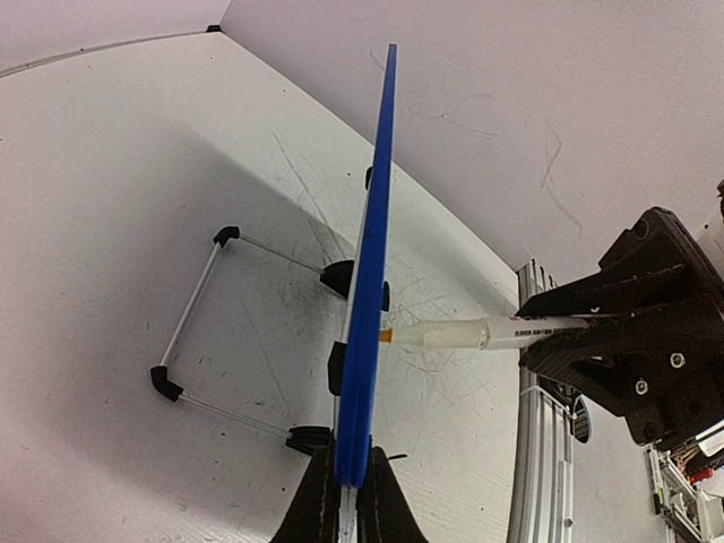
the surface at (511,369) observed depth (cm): 46.4
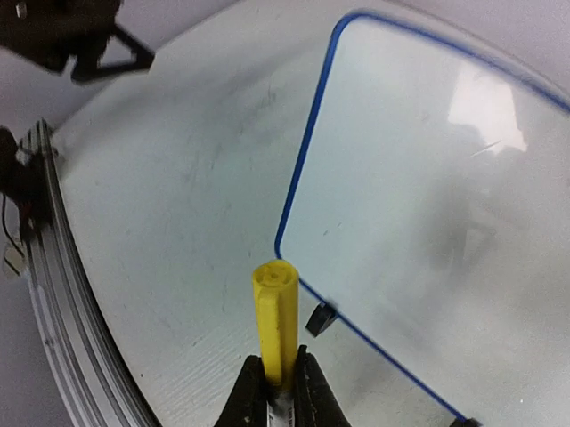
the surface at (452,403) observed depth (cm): 17.7
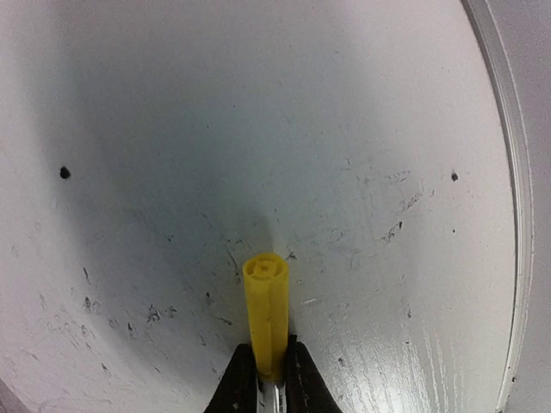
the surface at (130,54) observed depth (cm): 6.8
